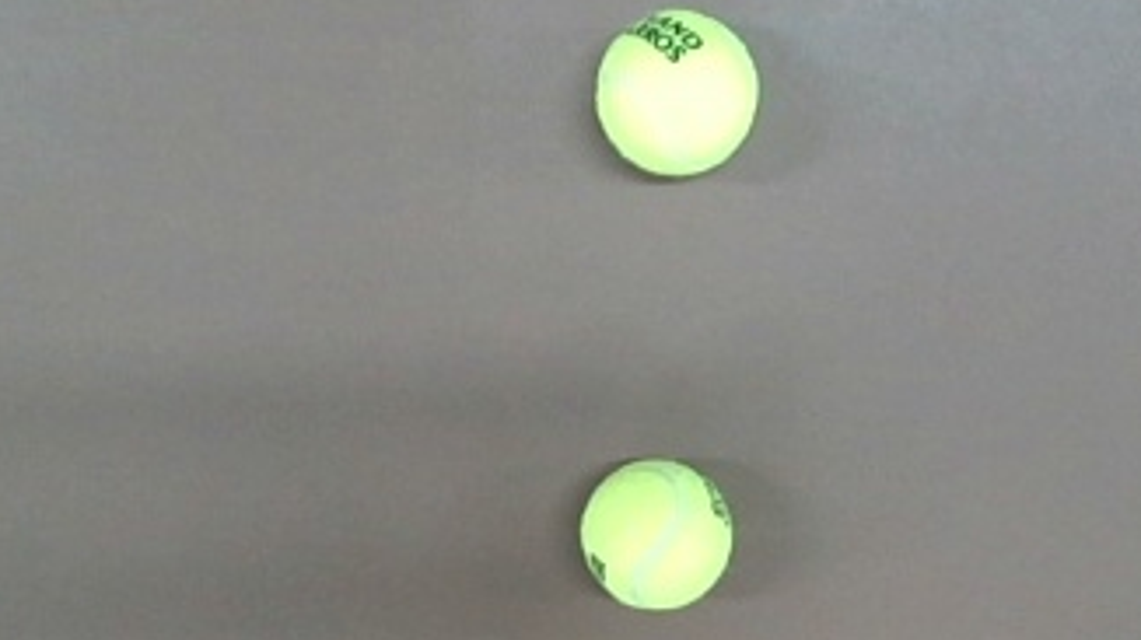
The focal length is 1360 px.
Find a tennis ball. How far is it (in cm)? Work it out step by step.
Location: (656, 526)
Endpoints: (656, 459), (656, 610)
Span in pixels = 610 - 459 = 151 px
True span ~ 6.7 cm
Distance = focal length * true span / span in pixels = 1360 * 6.7 / 151 = 60.3 cm
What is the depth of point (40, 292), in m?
0.626
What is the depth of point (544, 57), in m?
0.598
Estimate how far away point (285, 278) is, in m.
0.622
